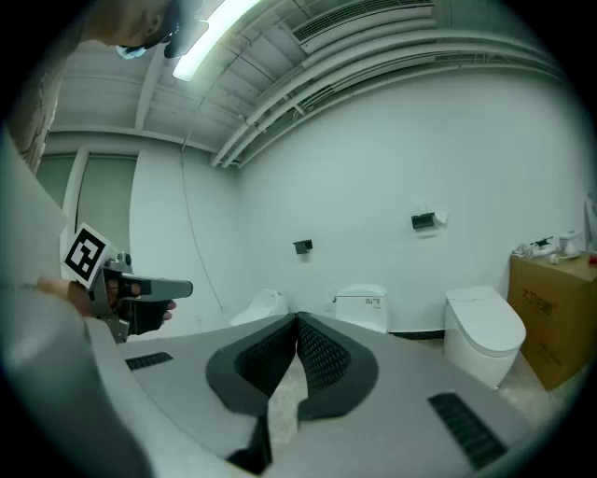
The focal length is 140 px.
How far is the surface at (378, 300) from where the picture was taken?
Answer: Depth: 0.85 m.
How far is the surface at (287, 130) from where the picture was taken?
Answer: Depth: 1.57 m.
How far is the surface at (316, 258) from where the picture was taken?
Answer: Depth: 1.51 m.
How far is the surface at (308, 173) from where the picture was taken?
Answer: Depth: 1.51 m.
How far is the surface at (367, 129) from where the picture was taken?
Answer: Depth: 1.09 m.
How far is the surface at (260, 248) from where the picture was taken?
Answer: Depth: 2.03 m.
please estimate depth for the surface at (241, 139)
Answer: Its depth is about 1.79 m.
